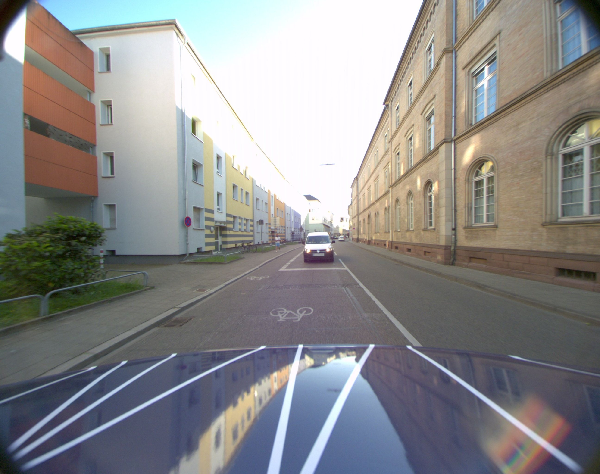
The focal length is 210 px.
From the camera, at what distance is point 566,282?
19.0 ft

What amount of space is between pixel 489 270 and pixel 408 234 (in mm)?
7333

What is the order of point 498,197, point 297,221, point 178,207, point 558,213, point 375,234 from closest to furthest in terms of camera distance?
point 558,213
point 498,197
point 178,207
point 375,234
point 297,221

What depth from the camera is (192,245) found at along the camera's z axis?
1216 centimetres

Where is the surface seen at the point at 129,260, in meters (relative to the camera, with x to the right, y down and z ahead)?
(-9.24, 1.12, 11.36)

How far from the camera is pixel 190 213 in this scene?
1197 cm

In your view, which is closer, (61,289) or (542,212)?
(61,289)

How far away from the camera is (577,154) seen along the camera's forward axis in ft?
19.4

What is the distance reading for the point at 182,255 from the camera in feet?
36.7

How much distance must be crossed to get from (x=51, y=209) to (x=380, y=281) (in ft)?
56.7

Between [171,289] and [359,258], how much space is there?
11841 mm

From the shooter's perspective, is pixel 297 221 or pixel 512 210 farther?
pixel 297 221

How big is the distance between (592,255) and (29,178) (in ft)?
61.3

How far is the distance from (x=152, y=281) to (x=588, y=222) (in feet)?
43.8

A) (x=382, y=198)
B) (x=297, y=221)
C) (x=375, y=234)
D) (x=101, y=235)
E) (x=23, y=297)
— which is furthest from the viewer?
(x=297, y=221)

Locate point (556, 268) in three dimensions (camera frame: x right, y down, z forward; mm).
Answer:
(7226, 830, 5972)

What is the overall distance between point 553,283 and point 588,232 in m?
1.56

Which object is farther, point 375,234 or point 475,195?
point 375,234

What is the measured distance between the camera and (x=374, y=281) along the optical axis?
7.63 m

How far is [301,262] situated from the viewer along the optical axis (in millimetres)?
13440

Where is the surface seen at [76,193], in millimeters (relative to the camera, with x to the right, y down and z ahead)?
(-10918, -2240, 10212)

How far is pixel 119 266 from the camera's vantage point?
36.8 feet

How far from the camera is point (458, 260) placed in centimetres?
963
